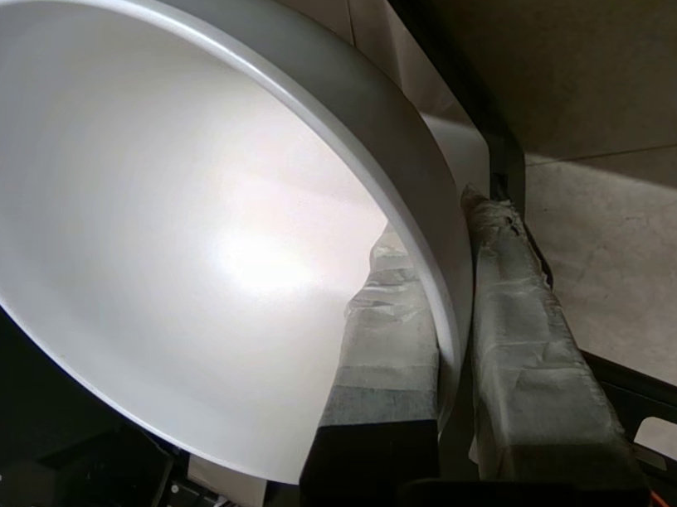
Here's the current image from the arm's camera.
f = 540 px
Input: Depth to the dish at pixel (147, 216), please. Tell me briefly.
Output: About 18.8 cm from the camera.
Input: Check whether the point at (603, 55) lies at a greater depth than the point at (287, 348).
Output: Yes
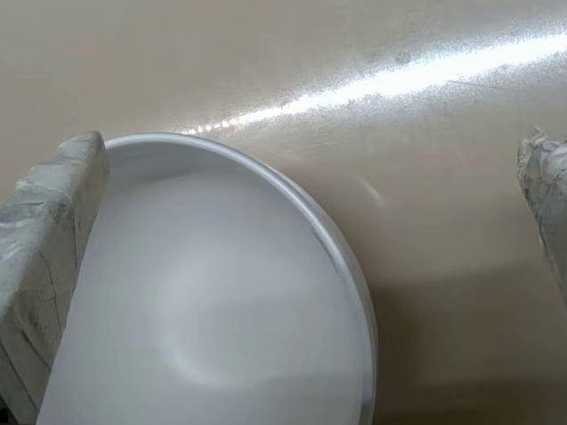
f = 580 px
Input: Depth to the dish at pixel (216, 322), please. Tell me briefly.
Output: About 20.2 cm from the camera.
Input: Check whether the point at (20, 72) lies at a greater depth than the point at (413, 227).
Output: Yes
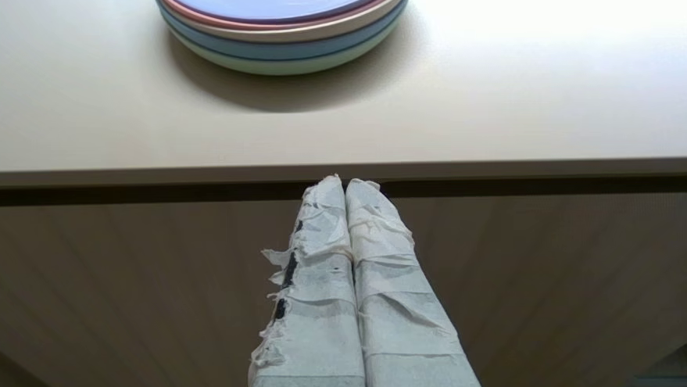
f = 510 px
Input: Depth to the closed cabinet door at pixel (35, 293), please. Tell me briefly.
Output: About 41.4 cm from the camera.
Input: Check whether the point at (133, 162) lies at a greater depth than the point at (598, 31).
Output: No
